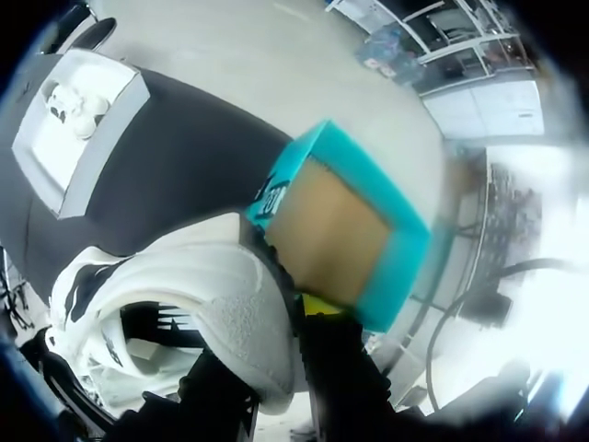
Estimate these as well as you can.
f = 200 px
**Please tell me whether point [407, 153] or point [298, 101] is farther from the camera.**
Point [407, 153].

**Please tell me whether point [345, 261] or point [417, 163] is farther from the camera.**
Point [417, 163].

**Please tell me whether point [421, 285] or point [413, 151] is farther from the camera.**
Point [421, 285].

**How much distance separates the camera from point [433, 107]? Round it.**
1.7 metres.

